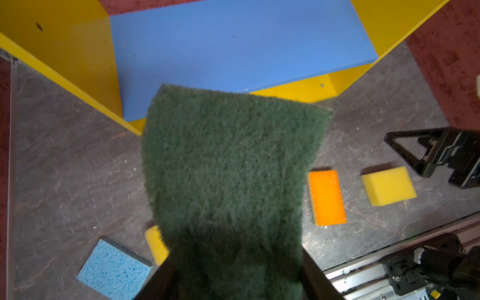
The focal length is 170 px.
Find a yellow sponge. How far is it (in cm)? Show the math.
Pixel: (389, 186)
Opposite edges: (366, 192), (410, 180)
Apparent size = sqrt((410 - 366)**2 + (192 - 180)**2) = 46 px
True size ~ 10.3 cm
Depth = focal length * true size / apparent size = 170 * 10.3 / 46 = 38.1 cm
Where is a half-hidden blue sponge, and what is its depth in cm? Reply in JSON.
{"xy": [114, 272], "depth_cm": 33.8}
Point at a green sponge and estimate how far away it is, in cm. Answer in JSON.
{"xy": [219, 132], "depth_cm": 6.4}
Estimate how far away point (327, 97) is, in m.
0.460
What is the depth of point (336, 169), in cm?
42.9
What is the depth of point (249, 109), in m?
0.064
